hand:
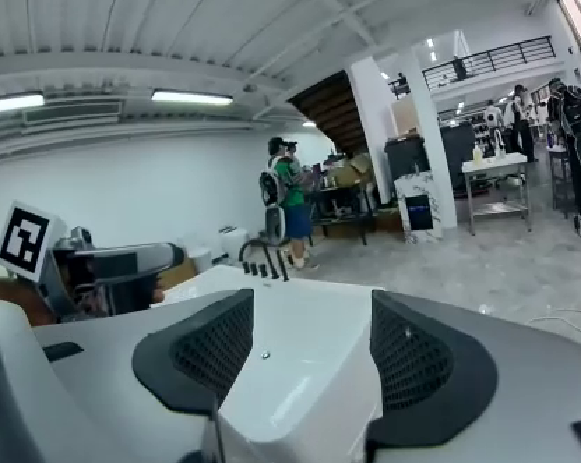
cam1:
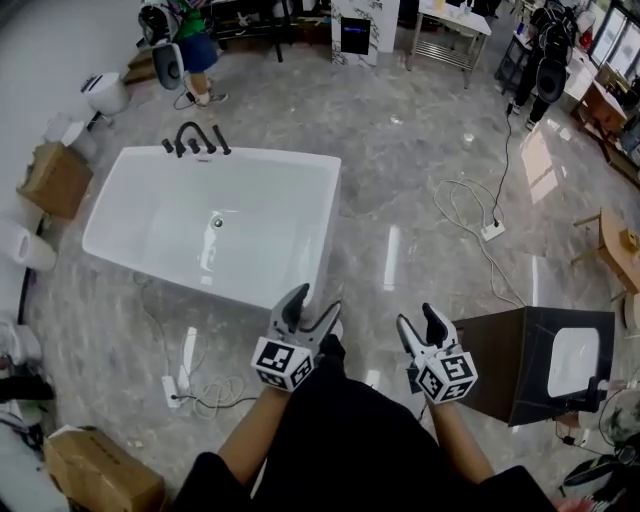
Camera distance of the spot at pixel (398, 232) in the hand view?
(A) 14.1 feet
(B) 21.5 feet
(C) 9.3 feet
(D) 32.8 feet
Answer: C
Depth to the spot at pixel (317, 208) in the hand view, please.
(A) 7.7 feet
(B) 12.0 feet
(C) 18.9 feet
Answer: B
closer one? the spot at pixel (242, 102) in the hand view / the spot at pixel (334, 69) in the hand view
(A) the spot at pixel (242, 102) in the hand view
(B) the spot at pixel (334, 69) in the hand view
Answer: B
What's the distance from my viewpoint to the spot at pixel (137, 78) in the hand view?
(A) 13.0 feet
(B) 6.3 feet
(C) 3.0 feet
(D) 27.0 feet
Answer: B
